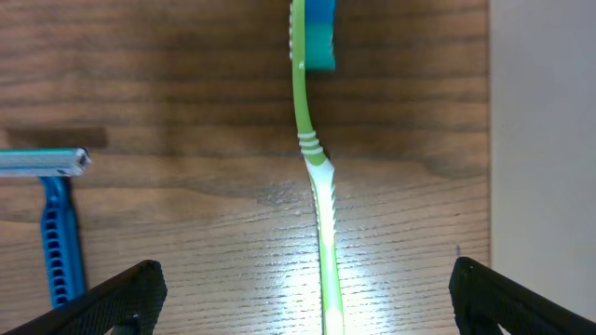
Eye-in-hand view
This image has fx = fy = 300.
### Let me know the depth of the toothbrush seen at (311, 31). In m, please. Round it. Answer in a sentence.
I'd estimate 0.12 m.

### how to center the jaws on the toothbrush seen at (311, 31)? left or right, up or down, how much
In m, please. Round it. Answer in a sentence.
Shift it 0.01 m right and 0.07 m up.

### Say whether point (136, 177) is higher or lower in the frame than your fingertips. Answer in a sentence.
Point (136, 177) is higher in the frame.

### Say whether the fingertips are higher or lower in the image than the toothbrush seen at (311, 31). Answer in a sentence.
In the image, the fingertips appear lower than the toothbrush seen at (311, 31).

